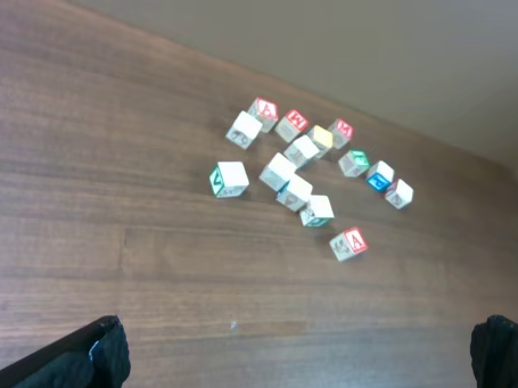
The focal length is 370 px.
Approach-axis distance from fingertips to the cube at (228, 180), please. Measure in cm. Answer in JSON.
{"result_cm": 30.2}
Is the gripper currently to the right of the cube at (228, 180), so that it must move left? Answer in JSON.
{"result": true}
